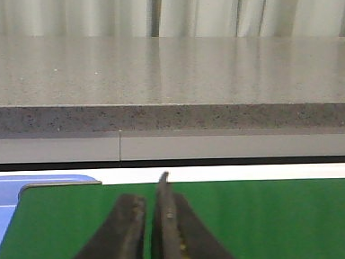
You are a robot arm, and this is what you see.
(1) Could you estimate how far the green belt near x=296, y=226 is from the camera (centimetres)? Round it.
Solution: roughly 38 centimetres
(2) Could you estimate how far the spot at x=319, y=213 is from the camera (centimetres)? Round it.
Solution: roughly 40 centimetres
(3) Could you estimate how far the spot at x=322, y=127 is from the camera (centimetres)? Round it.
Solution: roughly 65 centimetres
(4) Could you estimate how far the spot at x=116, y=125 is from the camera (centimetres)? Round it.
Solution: roughly 61 centimetres
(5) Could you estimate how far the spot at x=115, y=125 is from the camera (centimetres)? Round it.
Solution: roughly 61 centimetres
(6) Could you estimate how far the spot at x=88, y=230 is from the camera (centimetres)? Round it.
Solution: roughly 37 centimetres
